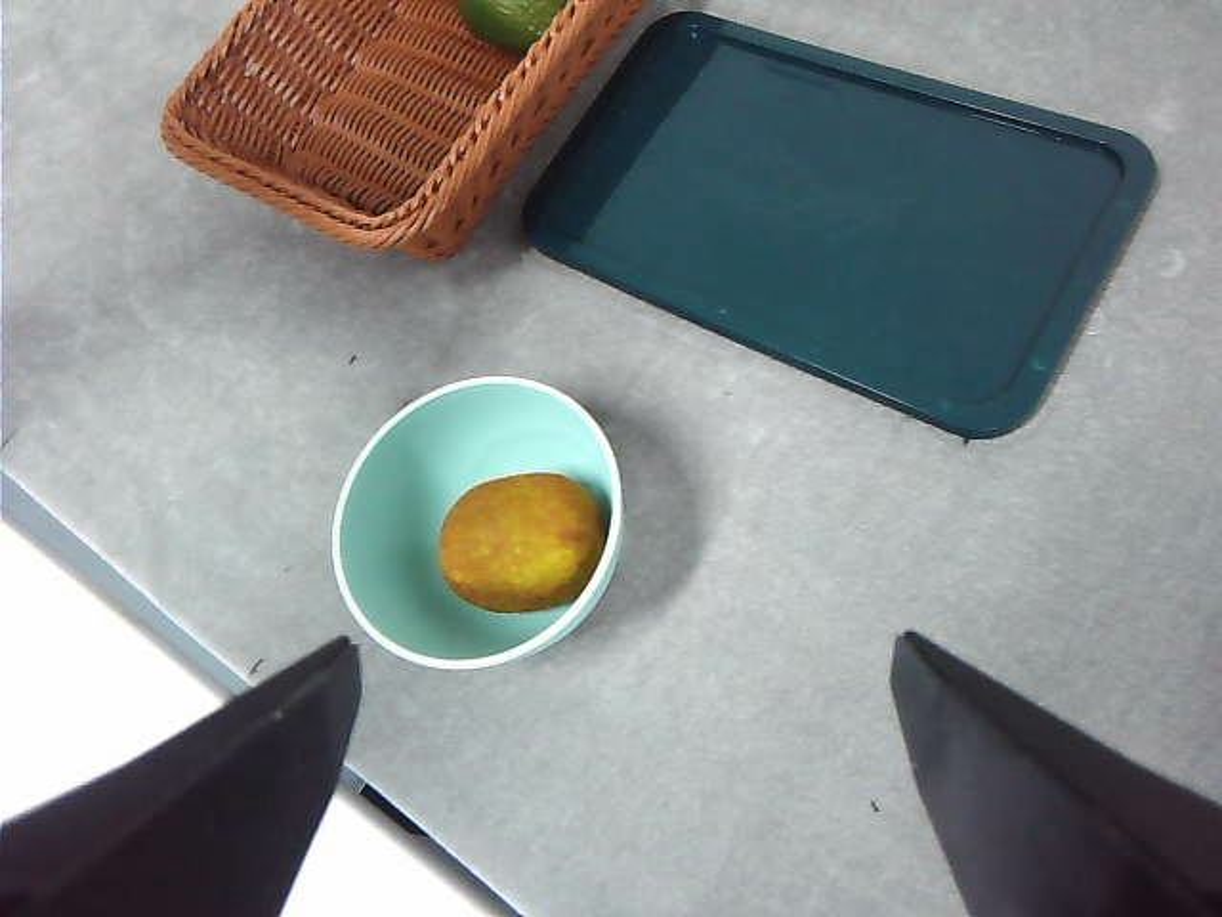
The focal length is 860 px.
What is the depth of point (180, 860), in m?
0.08
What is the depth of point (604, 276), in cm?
43.0
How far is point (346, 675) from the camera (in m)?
0.12
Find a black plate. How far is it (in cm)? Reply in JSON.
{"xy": [841, 213], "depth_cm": 41.2}
